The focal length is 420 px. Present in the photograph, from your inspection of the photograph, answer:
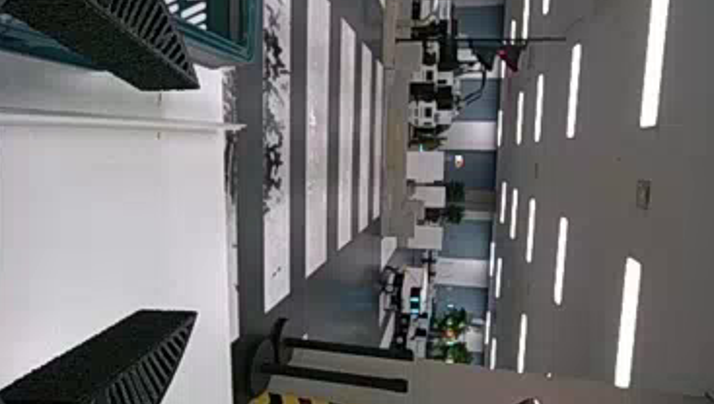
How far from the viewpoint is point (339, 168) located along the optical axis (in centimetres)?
410.0

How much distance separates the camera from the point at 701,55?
2.916 metres

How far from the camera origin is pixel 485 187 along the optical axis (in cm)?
1401.1

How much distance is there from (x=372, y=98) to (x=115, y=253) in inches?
212.33

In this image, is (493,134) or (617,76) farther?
(493,134)

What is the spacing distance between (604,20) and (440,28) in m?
4.102

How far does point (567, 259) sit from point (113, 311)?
631.0 centimetres

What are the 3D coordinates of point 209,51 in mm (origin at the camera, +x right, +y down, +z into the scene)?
(-110, -112, 309)

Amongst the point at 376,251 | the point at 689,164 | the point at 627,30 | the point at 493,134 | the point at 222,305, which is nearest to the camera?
the point at 222,305

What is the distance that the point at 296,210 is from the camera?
9.997 ft

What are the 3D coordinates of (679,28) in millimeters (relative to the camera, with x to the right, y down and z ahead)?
(2454, -1327, 3220)

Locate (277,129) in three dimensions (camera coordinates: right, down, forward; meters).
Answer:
(-0.497, -0.456, 2.621)

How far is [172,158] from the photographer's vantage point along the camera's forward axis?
501 millimetres

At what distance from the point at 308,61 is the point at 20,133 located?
2953 mm

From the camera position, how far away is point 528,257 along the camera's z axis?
8481 millimetres

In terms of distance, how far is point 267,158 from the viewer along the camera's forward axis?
99.07 inches

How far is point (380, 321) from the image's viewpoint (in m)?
7.211

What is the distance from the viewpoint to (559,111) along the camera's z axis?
21.810ft

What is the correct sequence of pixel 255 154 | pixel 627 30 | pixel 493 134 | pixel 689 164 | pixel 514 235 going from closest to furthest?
pixel 255 154
pixel 689 164
pixel 627 30
pixel 514 235
pixel 493 134

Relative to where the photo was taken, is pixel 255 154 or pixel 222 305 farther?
pixel 255 154

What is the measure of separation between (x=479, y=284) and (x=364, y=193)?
1018.1 centimetres

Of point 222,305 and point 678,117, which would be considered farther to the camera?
point 678,117

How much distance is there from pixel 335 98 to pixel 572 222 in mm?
3777
